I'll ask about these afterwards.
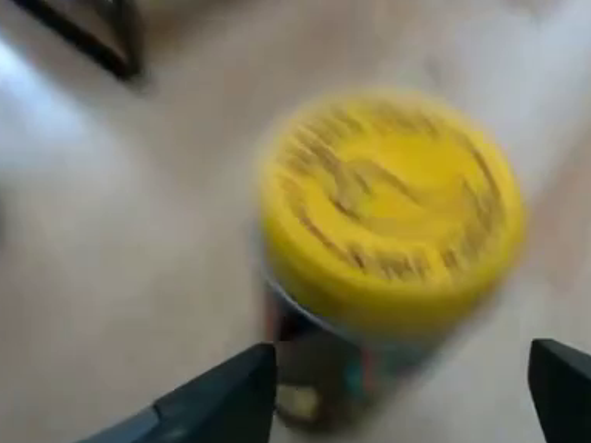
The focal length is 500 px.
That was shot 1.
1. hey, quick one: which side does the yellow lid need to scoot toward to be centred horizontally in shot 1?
Left
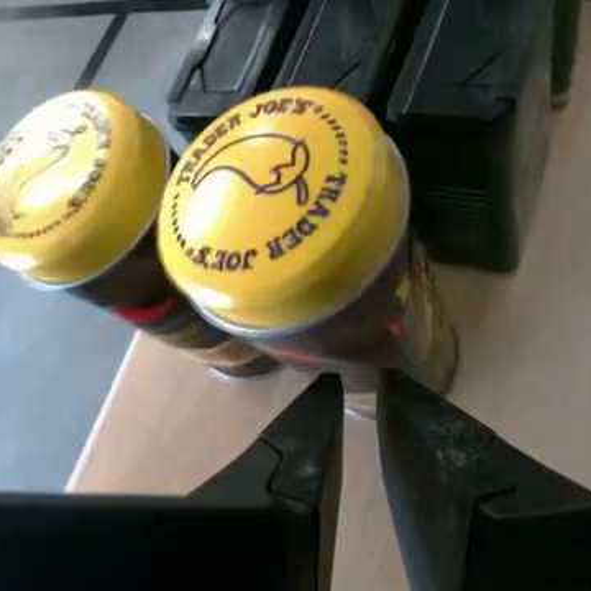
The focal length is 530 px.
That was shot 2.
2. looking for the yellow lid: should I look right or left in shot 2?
Left
